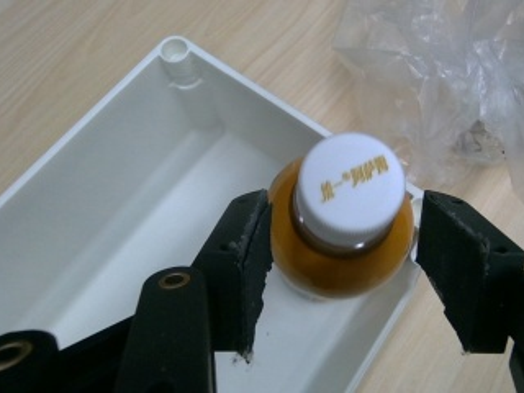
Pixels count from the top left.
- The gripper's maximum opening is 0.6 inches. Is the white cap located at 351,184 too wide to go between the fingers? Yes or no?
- yes
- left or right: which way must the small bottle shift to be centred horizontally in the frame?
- left
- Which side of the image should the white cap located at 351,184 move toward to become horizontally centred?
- left
